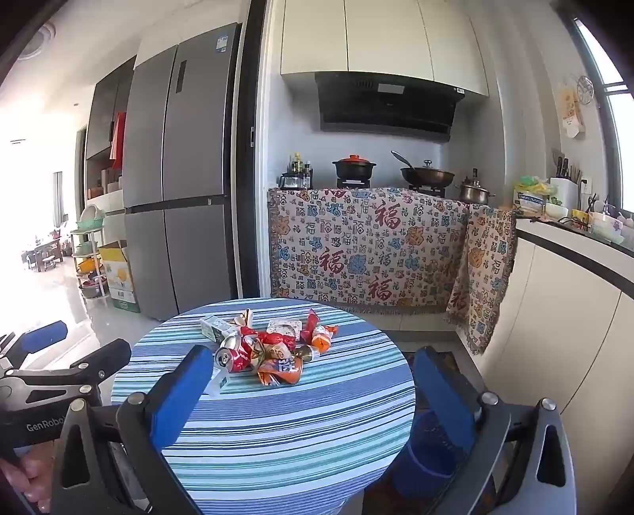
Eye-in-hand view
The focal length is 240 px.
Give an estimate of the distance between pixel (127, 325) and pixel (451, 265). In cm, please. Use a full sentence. A straight line from pixel (127, 325) to pixel (451, 265) would be 204.4 centimeters long.
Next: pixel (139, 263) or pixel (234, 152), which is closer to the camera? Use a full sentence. Between pixel (139, 263) and pixel (234, 152), the one that comes first in depth is pixel (234, 152).
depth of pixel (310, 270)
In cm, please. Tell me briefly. In camera coordinates, pixel (310, 270) has a depth of 117.7 centimeters.
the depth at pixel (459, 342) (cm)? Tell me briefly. Pixel (459, 342) is at a depth of 116.3 centimeters.
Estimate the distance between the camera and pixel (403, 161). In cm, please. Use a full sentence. The distance from the camera to pixel (403, 161) comes out to 109.1 centimeters.
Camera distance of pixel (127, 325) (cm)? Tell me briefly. The photo places pixel (127, 325) at a depth of 134.0 centimeters.
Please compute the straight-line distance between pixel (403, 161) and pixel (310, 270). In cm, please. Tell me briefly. distance from pixel (403, 161) to pixel (310, 270) is roughly 73.7 centimeters
